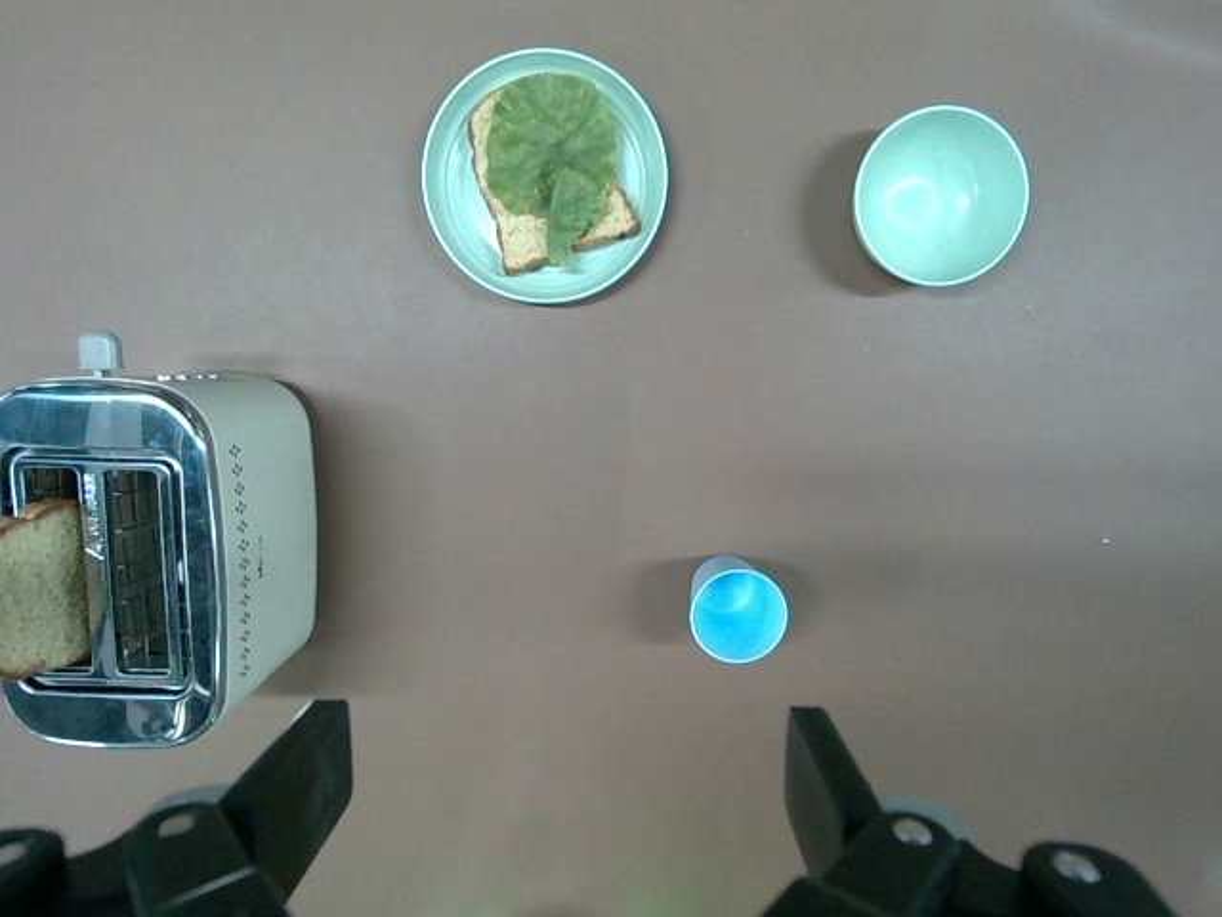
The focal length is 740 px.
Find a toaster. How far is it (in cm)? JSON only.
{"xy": [184, 467], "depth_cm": 47.6}
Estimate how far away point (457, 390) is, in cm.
64.5
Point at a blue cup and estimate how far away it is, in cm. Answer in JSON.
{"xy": [739, 612], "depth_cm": 63.7}
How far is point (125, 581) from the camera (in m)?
0.499
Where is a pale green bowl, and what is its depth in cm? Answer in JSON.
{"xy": [944, 191], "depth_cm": 60.9}
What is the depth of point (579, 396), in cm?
64.6
